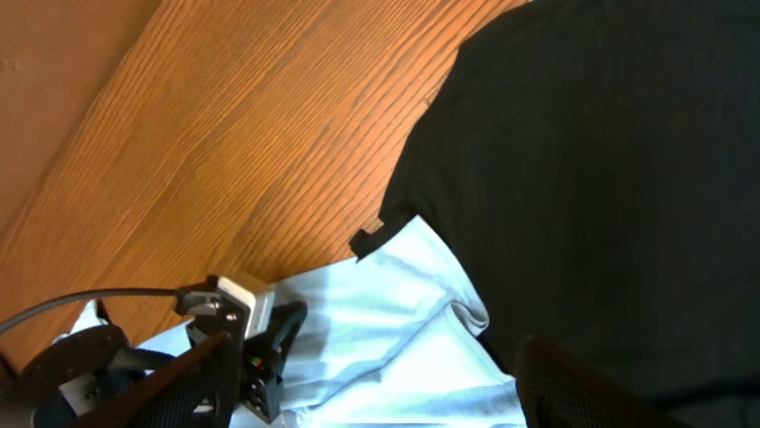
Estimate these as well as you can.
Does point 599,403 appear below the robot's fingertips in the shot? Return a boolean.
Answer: true
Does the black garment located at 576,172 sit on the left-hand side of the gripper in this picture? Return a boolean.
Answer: false
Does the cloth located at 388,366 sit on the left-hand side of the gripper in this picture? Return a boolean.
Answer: false
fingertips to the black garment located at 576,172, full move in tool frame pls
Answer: right by 17.2 cm, down by 3.6 cm, forward by 24.7 cm
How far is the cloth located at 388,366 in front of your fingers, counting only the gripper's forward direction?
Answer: approximately 22.4 cm
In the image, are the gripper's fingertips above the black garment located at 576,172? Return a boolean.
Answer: false
